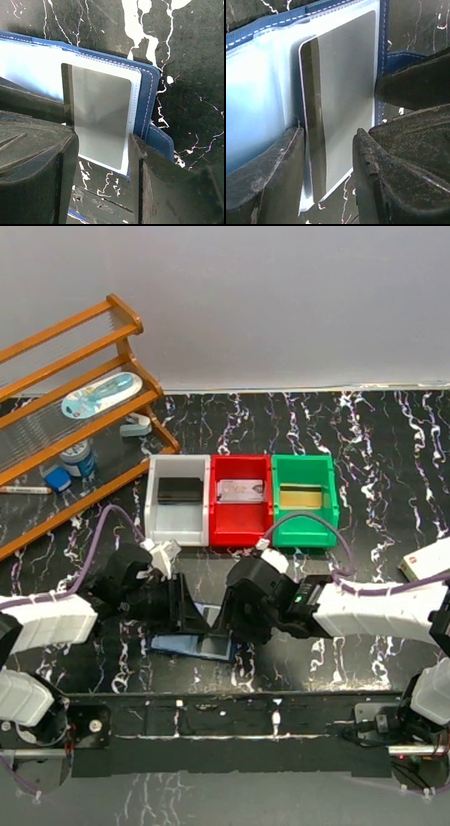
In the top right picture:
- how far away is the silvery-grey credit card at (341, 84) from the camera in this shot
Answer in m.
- 0.155 metres
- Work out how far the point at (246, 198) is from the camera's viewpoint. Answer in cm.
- 7.2 centimetres
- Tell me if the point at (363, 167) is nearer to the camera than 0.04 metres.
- No
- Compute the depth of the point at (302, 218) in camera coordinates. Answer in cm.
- 18.3 centimetres
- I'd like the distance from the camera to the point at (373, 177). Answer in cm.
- 9.0 centimetres
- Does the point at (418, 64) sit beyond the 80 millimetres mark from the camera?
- Yes
